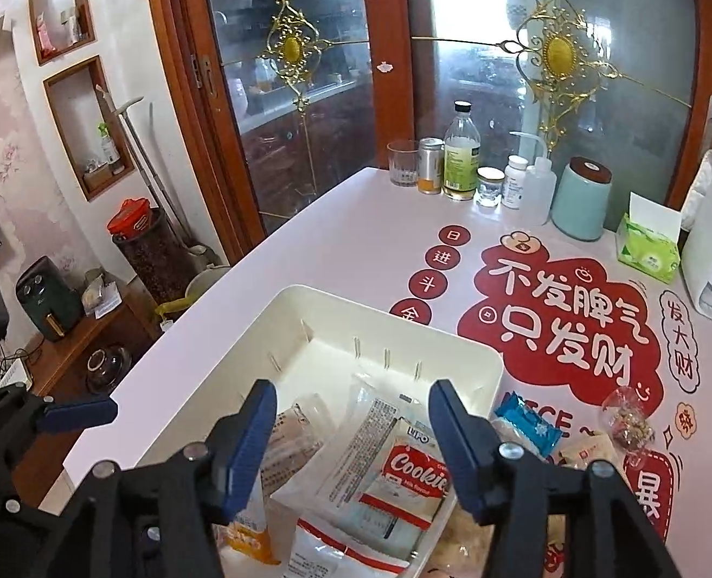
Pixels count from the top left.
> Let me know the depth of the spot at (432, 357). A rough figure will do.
Approximately 32 centimetres.
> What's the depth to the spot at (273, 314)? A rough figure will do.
It's 35 centimetres away.
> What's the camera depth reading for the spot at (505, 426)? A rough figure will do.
About 29 centimetres from the camera.
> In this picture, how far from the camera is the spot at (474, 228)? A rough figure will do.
Roughly 56 centimetres from the viewpoint.
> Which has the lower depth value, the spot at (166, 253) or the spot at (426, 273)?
the spot at (426, 273)
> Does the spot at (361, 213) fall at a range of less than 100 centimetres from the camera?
Yep
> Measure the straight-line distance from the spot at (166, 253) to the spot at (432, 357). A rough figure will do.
I'd say 127 centimetres.
